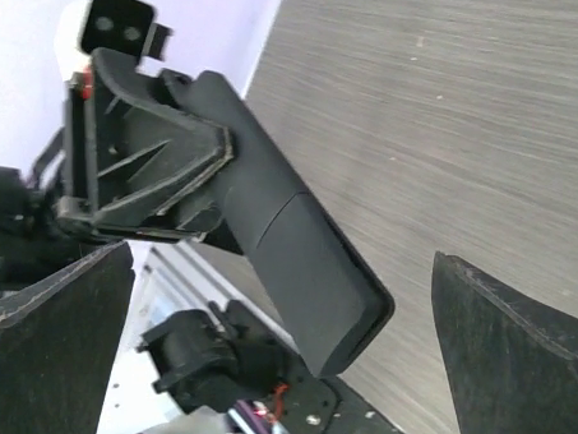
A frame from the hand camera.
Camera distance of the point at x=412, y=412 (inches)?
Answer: Roughly 19.1 in.
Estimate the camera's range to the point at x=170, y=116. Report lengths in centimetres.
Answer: Roughly 25.1 cm.
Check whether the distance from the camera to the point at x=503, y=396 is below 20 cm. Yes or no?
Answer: Yes.
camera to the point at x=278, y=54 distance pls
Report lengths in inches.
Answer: Roughly 27.5 in.
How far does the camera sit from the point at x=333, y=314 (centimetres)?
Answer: Roughly 17.8 cm.
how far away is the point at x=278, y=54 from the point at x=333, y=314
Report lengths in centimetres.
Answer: Roughly 57.2 cm.
